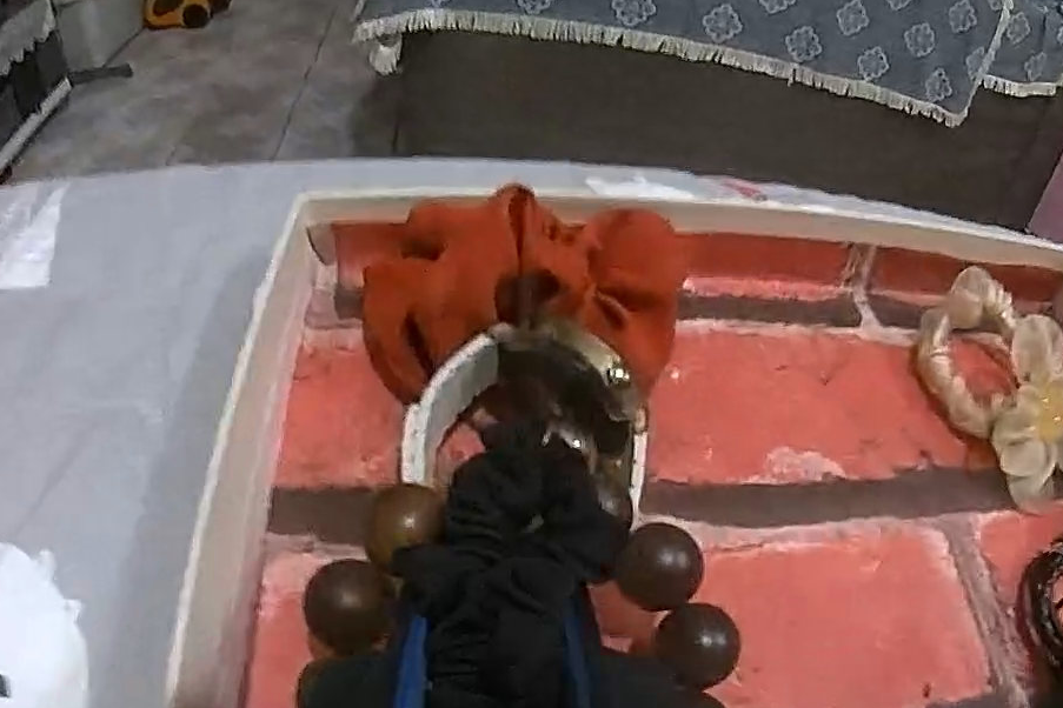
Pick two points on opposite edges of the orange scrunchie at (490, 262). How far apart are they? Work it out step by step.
Physical span ~ 9.6 cm
Opposite edges: (363, 298), (681, 282)
Apparent span = sqrt((681 - 363)**2 + (298 - 282)**2) = 318 px
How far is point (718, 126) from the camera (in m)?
1.352
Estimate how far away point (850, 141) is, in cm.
136.3
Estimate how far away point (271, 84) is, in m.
2.010
